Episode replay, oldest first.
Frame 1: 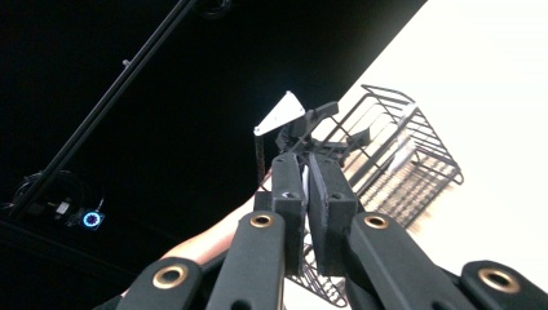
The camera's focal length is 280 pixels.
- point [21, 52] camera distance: 862 millimetres
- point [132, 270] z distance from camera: 1194 millimetres
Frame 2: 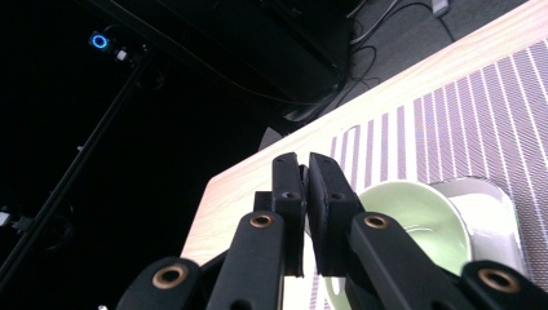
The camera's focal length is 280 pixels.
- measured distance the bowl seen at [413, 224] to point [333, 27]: 1823 millimetres
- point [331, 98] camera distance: 1809 millimetres
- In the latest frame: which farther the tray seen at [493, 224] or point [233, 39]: point [233, 39]
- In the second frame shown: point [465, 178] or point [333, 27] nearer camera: point [465, 178]
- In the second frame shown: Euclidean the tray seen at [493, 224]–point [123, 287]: 1350 millimetres
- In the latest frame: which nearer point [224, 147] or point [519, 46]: point [519, 46]
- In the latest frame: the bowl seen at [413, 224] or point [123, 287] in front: the bowl seen at [413, 224]
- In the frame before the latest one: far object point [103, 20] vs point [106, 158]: point [106, 158]
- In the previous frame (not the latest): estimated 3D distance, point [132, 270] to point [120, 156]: 495 millimetres
